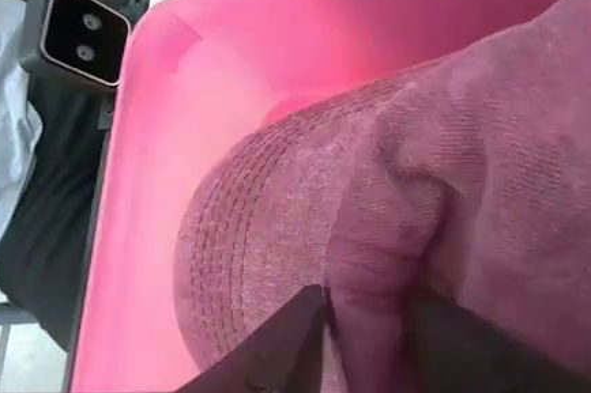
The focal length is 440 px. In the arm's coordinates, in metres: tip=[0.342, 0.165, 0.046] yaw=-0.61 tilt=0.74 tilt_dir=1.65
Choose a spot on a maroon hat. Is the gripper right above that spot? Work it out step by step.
Maroon hat: pixel (531, 178)
Where the gripper would land: (368, 302)
Offset right in the picture ≈ 0.041 m
Offset up in the picture ≈ 0.022 m
Picture right, in the arm's axes = (cos(yaw), sin(yaw)) = (cos(-0.61), sin(-0.61)) = (0.820, -0.573)
Picture up, in the arm's axes = (-sin(yaw), cos(yaw)) = (0.573, 0.820)
Move = offset right · picture right + offset up · picture up = 0.041 · (0.820, -0.573) + 0.022 · (0.573, 0.820) = (0.046, -0.005) m
Goal = tip + move = (0.342, 0.165) + (0.046, -0.005) = (0.388, 0.160) m
Distance to move = √(0.046² + (-0.005)²) = 0.046 m
Lined up (within 0.02 m)? 0.046 ≥ 0.02, so no
